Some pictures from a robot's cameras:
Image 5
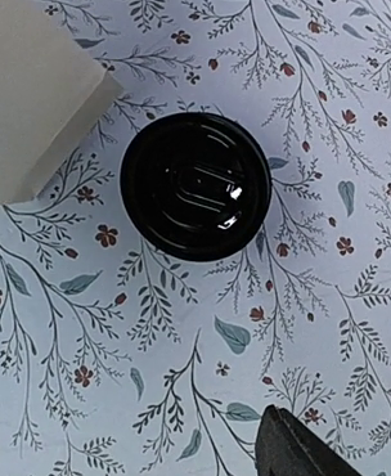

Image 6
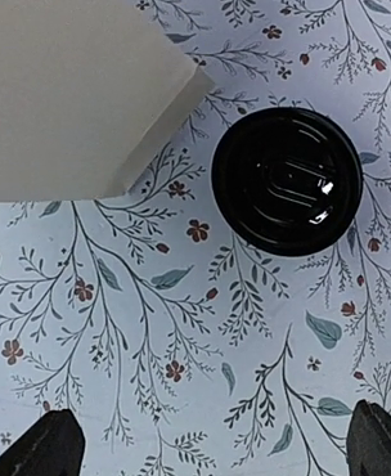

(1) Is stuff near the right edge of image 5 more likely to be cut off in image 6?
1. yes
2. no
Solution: 1
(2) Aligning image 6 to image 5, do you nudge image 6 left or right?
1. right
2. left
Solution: 2
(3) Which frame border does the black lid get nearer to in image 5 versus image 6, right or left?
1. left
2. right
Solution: 1
